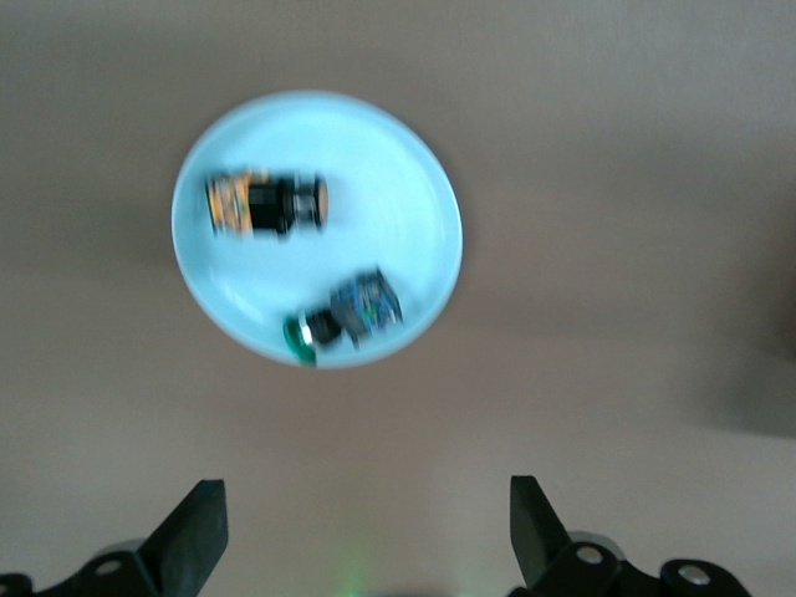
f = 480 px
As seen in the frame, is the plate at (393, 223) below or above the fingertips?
The plate at (393, 223) appears above the fingertips in the frame.
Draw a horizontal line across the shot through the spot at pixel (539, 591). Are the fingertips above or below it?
In the shot, the fingertips are above the spot at pixel (539, 591).
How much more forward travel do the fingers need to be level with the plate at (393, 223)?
It's 17.1 cm.
